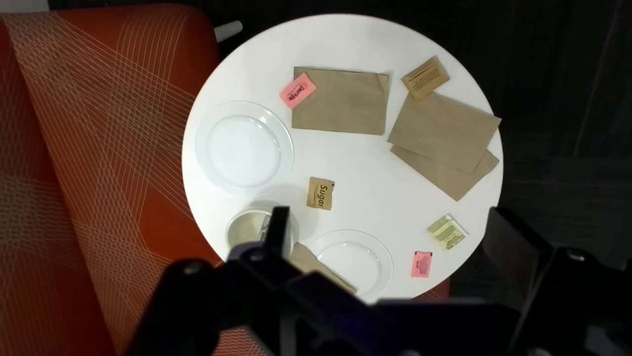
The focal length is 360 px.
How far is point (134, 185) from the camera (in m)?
1.01
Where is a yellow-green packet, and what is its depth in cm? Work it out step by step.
Position in the image: (447, 232)
Edges: (436, 241), (456, 223)
Span in the image = sqrt((456 - 436)^2 + (241 - 223)^2) = 27 px
Real span: about 5.5 cm
Distance from the camera = focal length * real span / span in the image = 360 * 5.5 / 27 = 73.3 cm
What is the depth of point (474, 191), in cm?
68.4
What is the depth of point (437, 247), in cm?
73.5
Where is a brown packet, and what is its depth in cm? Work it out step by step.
Position in the image: (425, 78)
Edges: (408, 90), (443, 67)
Span in the image = sqrt((443 - 408)^2 + (90 - 67)^2) = 42 px
Real span: about 6.7 cm
Distance from the camera = focal length * real span / span in the image = 360 * 6.7 / 42 = 57.4 cm
